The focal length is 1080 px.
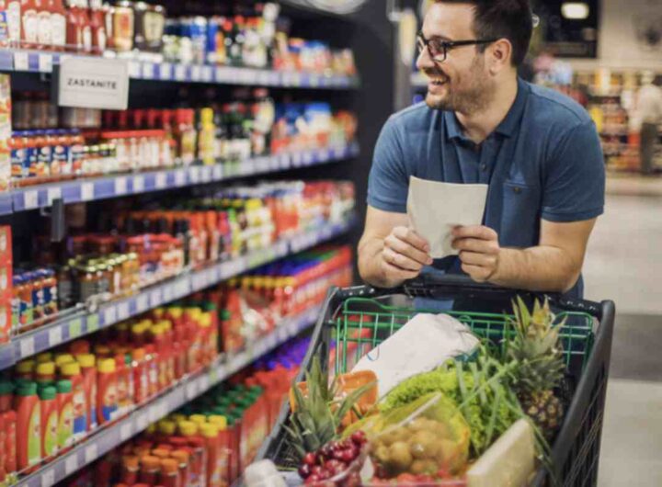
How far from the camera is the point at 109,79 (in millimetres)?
3754

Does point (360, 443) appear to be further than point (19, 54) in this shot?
No

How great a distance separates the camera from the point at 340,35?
7.20 metres

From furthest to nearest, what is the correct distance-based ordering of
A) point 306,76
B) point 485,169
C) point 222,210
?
point 306,76
point 222,210
point 485,169

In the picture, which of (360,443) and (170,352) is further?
(170,352)

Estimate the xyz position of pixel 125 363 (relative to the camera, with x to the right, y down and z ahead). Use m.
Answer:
(-0.76, 0.44, 3.96)

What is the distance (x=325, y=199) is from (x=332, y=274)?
493 millimetres

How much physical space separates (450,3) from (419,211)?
2.31 ft

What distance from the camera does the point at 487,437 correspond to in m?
1.82

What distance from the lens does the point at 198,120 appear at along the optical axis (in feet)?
16.0

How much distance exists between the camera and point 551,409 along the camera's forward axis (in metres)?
1.90

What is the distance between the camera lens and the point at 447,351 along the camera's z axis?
7.00 feet

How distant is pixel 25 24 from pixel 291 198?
2.72 meters

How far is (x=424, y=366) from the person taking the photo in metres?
2.14

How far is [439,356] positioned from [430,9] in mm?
948

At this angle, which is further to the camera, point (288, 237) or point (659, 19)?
point (659, 19)

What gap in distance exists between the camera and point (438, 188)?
204 cm

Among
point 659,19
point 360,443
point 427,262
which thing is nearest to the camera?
point 360,443

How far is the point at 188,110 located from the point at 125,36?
28.8 inches

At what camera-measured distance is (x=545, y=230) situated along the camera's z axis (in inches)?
102

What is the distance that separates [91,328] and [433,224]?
6.15 feet

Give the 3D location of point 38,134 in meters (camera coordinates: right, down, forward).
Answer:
(-0.96, -0.36, 3.54)

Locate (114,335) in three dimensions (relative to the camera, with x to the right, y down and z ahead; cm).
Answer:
(-87, 37, 433)
